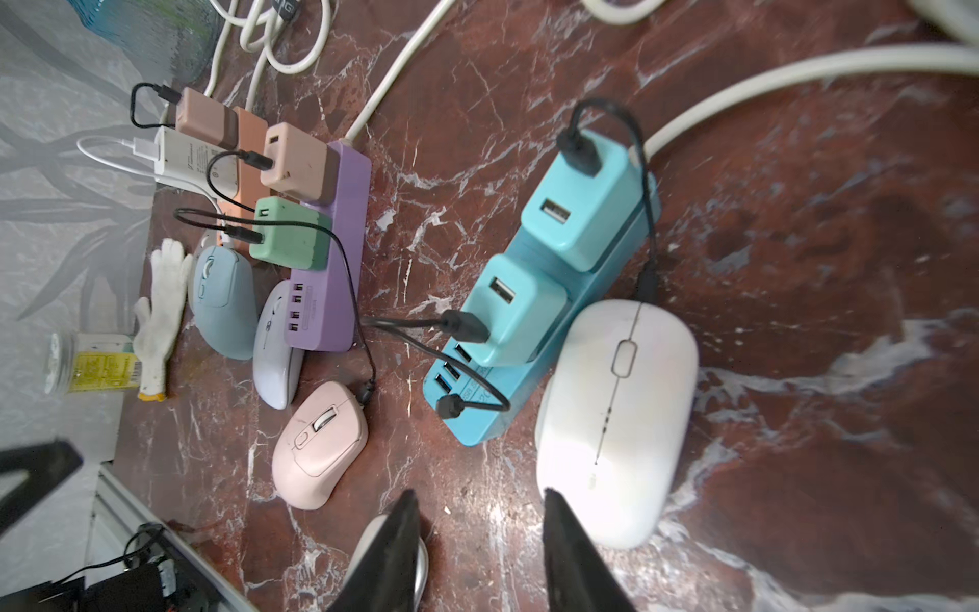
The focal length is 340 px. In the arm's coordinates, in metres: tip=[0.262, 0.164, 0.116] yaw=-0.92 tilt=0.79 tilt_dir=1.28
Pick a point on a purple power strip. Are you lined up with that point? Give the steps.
Purple power strip: pixel (321, 309)
Where the gripper would land if lowered straight down: (563, 448)
Error right in the picture ≈ -0.188 m
Error up in the picture ≈ 0.074 m
Picture right, in the arm's axes = (cos(yaw), sin(yaw)) = (cos(-0.92), sin(-0.92)) = (0.606, -0.796)
Picture up, in the arm's axes = (-sin(yaw), cos(yaw)) = (0.796, 0.606)
Move = error right * picture right + error up * picture up = -0.188 * (0.606, -0.796) + 0.074 * (0.796, 0.606) = (-0.055, 0.194) m
New position = tip + move = (0.262, 0.164) + (-0.055, 0.194) = (0.207, 0.358) m
Distance to move = sqrt((-0.055)^2 + 0.194^2) = 0.202 m
Lined up (within 0.02 m)? 0.202 >= 0.02, so no
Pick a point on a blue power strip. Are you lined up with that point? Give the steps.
Blue power strip: pixel (477, 426)
Where the gripper would land if lowered straight down: (563, 448)
Error right in the picture ≈ -0.048 m
Error up in the picture ≈ 0.004 m
Picture right, in the arm's axes = (cos(yaw), sin(yaw)) = (cos(-0.92), sin(-0.92)) = (0.606, -0.796)
Picture up, in the arm's axes = (-sin(yaw), cos(yaw)) = (0.796, 0.606)
Move = error right * picture right + error up * picture up = -0.048 * (0.606, -0.796) + 0.004 * (0.796, 0.606) = (-0.026, 0.041) m
New position = tip + move = (0.262, 0.164) + (-0.026, 0.041) = (0.236, 0.205) m
Distance to move = sqrt((-0.026)^2 + 0.041^2) = 0.049 m
Lined up (within 0.02 m)? 0.049 >= 0.02, so no
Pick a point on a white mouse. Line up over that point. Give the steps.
White mouse: pixel (613, 415)
Where the gripper would land if lowered straight down: (563, 448)
Error right in the picture ≈ 0.023 m
Error up in the picture ≈ 0.015 m
Picture right, in the arm's axes = (cos(yaw), sin(yaw)) = (cos(-0.92), sin(-0.92)) = (0.606, -0.796)
Picture up, in the arm's axes = (-sin(yaw), cos(yaw)) = (0.796, 0.606)
Move = error right * picture right + error up * picture up = 0.023 * (0.606, -0.796) + 0.015 * (0.796, 0.606) = (0.026, -0.009) m
New position = tip + move = (0.262, 0.164) + (0.026, -0.009) = (0.288, 0.155) m
Distance to move = sqrt(0.026^2 + (-0.009)^2) = 0.028 m
Lined up already (within 0.02 m)? 0.028 >= 0.02, so no
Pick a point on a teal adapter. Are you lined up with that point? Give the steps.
Teal adapter: pixel (579, 207)
Where the gripper would land if lowered straight down: (563, 448)
Error right in the picture ≈ 0.021 m
Error up in the picture ≈ 0.089 m
Picture right, in the arm's axes = (cos(yaw), sin(yaw)) = (cos(-0.92), sin(-0.92)) = (0.606, -0.796)
Picture up, in the arm's axes = (-sin(yaw), cos(yaw)) = (0.796, 0.606)
Move = error right * picture right + error up * picture up = 0.021 * (0.606, -0.796) + 0.089 * (0.796, 0.606) = (0.084, 0.037) m
New position = tip + move = (0.262, 0.164) + (0.084, 0.037) = (0.346, 0.201) m
Distance to move = sqrt(0.084^2 + 0.037^2) = 0.092 m
Lined up (within 0.02 m)? 0.092 >= 0.02, so no
